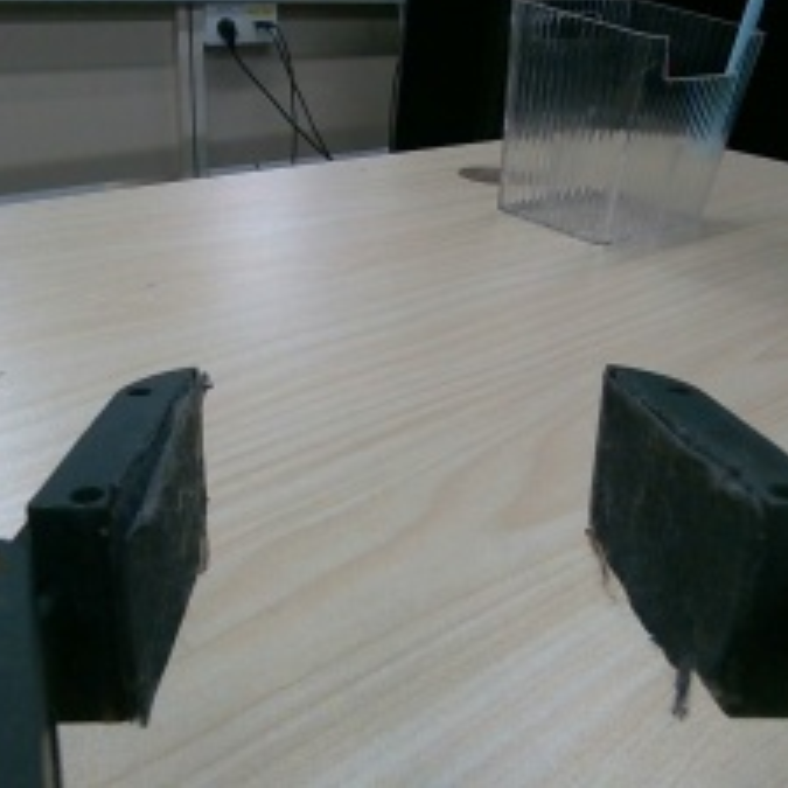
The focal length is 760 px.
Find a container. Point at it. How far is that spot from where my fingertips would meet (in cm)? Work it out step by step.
Where the fingertips would meet: at (412, 411), depth ≈ 11.2 cm
Container: at (618, 113), depth ≈ 36.8 cm
Ahead = object depth - fingertip depth = 36.8 - 11.2 = 25.6 cm
Right of the fingertips ≈ 12.5 cm
Down from the fingertips ≈ -12.9 cm
Straight-line distance = √(ahead² + right² + down²) = √(25.6² + 12.5² + (-12.9)²) = 31.3 cm
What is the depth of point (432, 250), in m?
0.39
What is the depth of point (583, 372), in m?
0.28
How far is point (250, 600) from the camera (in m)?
0.17
